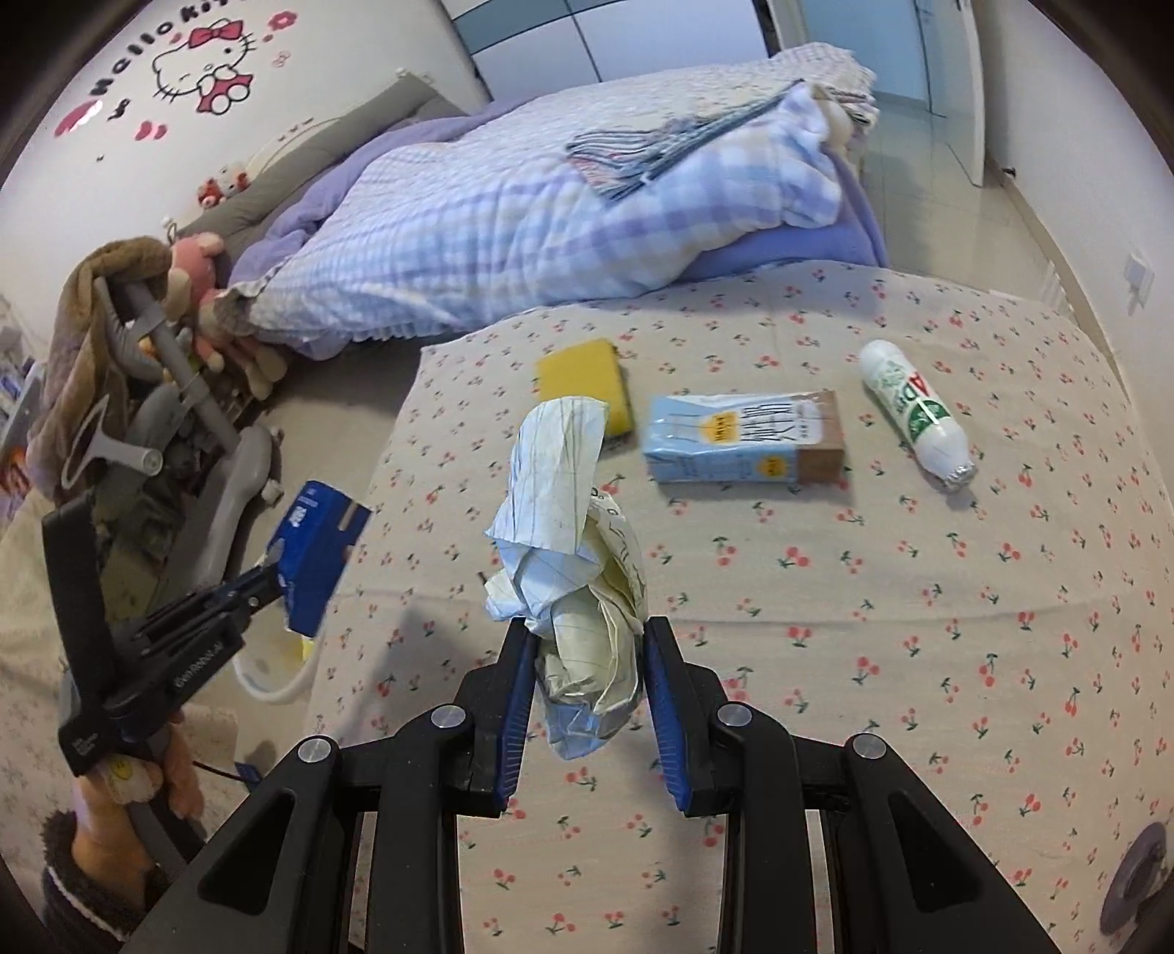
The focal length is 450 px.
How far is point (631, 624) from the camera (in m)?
0.109
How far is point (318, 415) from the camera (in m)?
1.171
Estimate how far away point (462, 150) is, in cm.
87.9
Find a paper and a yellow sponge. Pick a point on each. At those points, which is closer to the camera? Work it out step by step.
Paper: pixel (572, 571), depth ≈ 10.7 cm
Yellow sponge: pixel (585, 369), depth ≈ 32.3 cm
Comparison: 10.7 < 32.3
Closer to the camera: paper
